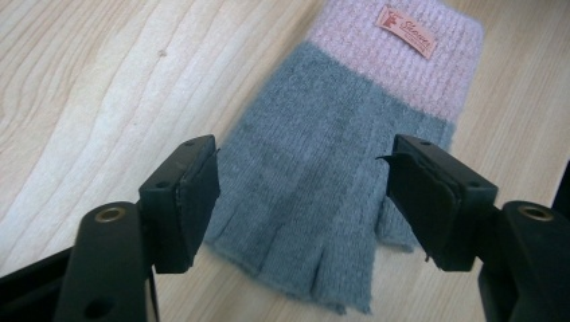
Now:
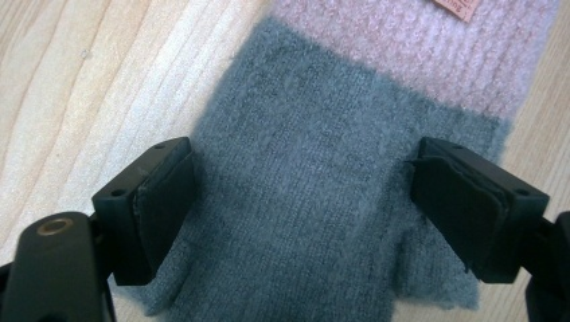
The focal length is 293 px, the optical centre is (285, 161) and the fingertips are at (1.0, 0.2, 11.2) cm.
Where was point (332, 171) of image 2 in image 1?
[341, 144]
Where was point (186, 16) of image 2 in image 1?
[237, 36]
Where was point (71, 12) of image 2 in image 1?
[153, 22]
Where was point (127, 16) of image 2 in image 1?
[194, 30]
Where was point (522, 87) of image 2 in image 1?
[459, 102]
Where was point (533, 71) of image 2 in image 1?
[465, 93]
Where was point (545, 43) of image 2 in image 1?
[472, 77]
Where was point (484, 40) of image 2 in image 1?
[437, 71]
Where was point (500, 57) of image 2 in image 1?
[447, 82]
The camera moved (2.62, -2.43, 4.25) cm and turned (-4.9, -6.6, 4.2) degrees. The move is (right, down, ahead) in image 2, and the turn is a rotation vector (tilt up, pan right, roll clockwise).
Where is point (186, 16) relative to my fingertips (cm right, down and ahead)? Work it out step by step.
In image 1: (237, 36)
Lens distortion: small
Corrected for the turn = (237, 36) rotated by (4.9, 6.6, -4.2) degrees = (260, 10)
Disparity in x = 260 - 186 = 74 px
Pixels from centre = 260 - 285 = -25 px
Depth = (focal length * move right - pixels from centre * move ahead) / disparity = (293 * 2.62 - (-25) * 4.25) / 74 = (767.66 - (-106.25)) / 74 = 873.91 / 74 = 11.8 cm
Right of the camera = (x - centre x) * depth / focal length = (186 - 285) * 11.8 / 293 = -4.0 cm
Down from the camera = (y - centre y) * depth / focal length = (16 - 161) * 11.8 / 293 = -5.8 cm
Offset = (right, down, depth) - fingertips = (-4.0, -5.8, 11.8) - (1.0, 0.2, 11.2) = (-5.0, -6.0, 0.6) cm
Between the fingers? no
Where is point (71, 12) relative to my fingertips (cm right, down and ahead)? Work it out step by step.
In image 1: (153, 22)
Lens distortion: small
Corrected for the turn = (153, 22) rotated by (4.9, 6.6, -4.2) degrees = (177, 6)
Disparity in x = 177 - 71 = 106 px
Pixels from centre = 177 - 285 = -108 px
Depth = (focal length * move right - pixels from centre * move ahead) / disparity = (293 * 2.62 - (-108) * 4.25) / 106 = (767.66 - (-459)) / 106 = 1226.66 / 106 = 11.6 cm
Right of the camera = (x - centre x) * depth / focal length = (71 - 285) * 11.6 / 293 = -8.5 cm
Down from the camera = (y - centre y) * depth / focal length = (12 - 161) * 11.6 / 293 = -5.9 cm
Offset = (right, down, depth) - fingertips = (-8.5, -5.9, 11.6) - (1.0, 0.2, 11.2) = (-9.5, -6.1, 0.4) cm
Between the fingers? no
